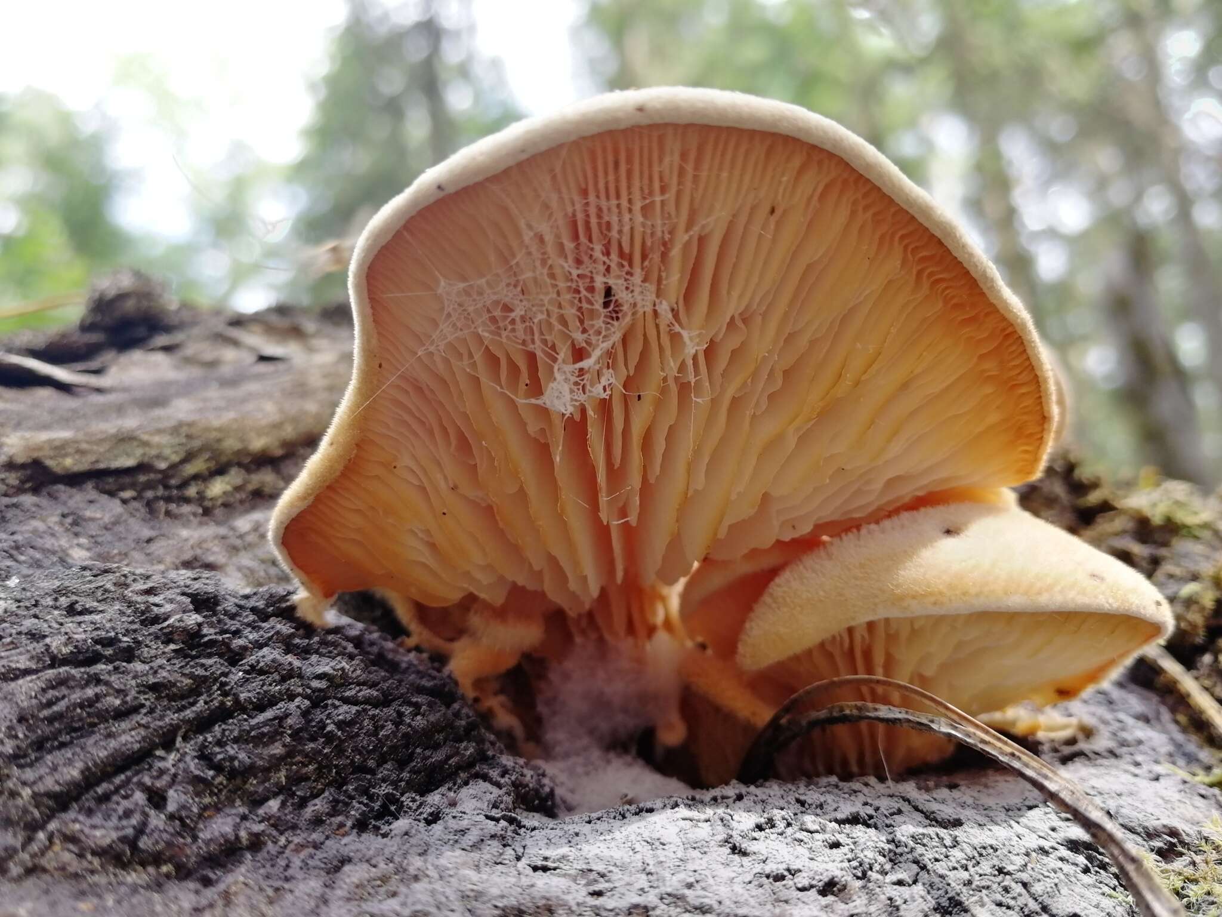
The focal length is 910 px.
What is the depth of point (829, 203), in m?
0.073
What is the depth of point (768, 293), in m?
0.079
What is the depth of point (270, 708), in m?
0.076
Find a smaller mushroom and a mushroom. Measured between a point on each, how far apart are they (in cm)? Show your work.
Smaller mushroom: at (914, 631), depth ≈ 8.7 cm
Mushroom: at (650, 375), depth ≈ 8.1 cm
Offset in the image plane ≈ 3.5 cm
Depth offset = 8.7 - 8.1 = 0.6 cm
Total distance = √(offset in the image plane² + depth offset²) = √(3.5² + 0.6²) = 3.6 cm
